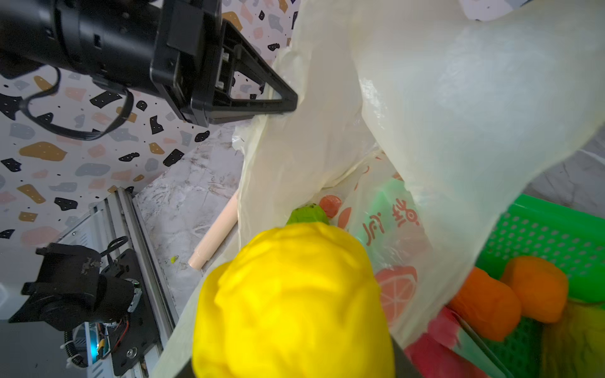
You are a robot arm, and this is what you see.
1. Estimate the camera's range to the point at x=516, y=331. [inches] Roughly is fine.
Around 9 in
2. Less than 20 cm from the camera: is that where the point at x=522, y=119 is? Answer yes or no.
Yes
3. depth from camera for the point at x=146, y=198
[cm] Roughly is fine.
Around 52 cm
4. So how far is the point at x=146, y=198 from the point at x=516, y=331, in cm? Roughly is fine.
Around 69 cm
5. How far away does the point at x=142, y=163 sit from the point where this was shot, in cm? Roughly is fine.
Around 58 cm
